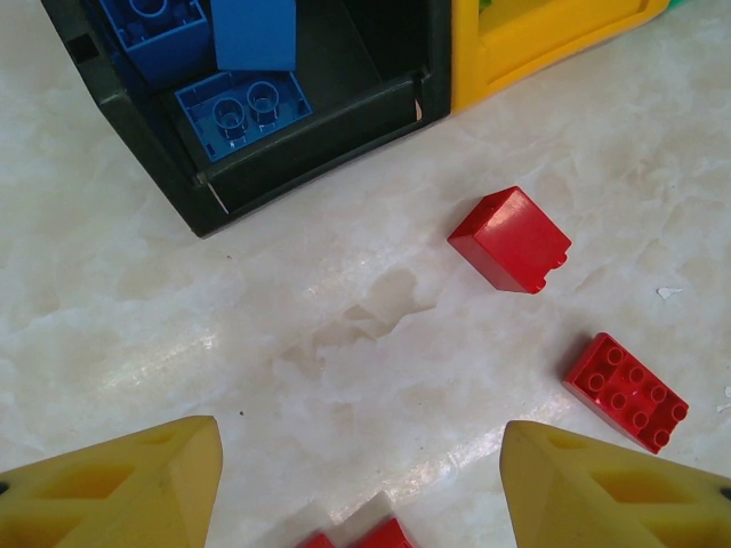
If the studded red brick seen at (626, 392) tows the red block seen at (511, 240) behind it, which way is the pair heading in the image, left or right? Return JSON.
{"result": "right"}

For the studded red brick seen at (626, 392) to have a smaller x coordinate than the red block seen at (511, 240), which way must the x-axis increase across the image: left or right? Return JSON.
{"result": "left"}

